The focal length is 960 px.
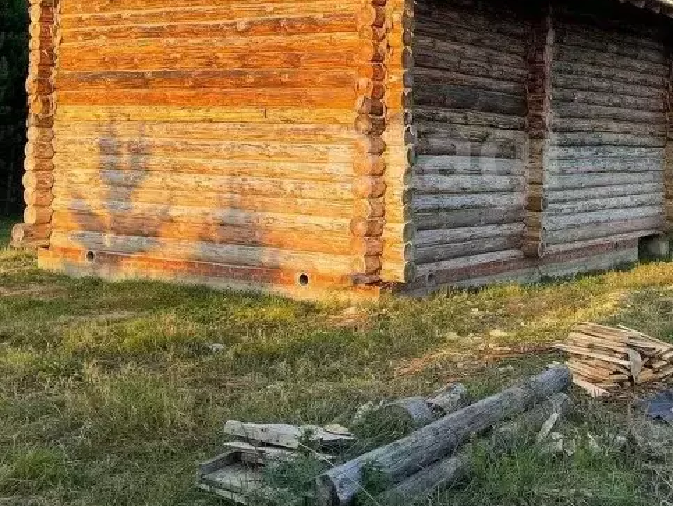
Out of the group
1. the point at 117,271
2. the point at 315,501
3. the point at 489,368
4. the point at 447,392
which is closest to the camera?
the point at 315,501

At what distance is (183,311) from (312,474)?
21.8 ft

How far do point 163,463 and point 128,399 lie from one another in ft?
4.20

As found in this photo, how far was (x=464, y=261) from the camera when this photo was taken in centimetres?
1246

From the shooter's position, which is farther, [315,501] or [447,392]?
[447,392]

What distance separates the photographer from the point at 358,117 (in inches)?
436

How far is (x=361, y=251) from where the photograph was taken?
11206 millimetres

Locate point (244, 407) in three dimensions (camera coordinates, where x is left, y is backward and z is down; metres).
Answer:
(0.65, -7.27, 1.10)

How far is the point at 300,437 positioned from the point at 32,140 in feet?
34.0

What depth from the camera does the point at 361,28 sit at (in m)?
11.0

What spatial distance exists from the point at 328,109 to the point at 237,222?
6.60ft

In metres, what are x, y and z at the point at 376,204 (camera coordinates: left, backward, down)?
(-0.47, -11.13, -0.57)

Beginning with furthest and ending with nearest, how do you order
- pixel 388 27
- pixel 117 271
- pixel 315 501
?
pixel 117 271 > pixel 388 27 > pixel 315 501

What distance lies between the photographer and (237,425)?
5.65 meters

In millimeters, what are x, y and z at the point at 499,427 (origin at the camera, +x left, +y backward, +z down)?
(-1000, -5957, 1057)

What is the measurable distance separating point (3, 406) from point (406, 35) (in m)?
5.84

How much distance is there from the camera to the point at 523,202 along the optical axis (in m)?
13.3

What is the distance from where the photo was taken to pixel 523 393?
21.3 feet

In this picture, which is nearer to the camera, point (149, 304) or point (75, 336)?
point (75, 336)

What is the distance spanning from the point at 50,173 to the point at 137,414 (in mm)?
8205

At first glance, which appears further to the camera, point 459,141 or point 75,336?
point 459,141

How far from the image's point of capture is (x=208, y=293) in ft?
40.8

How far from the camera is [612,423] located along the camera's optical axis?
6.58 m
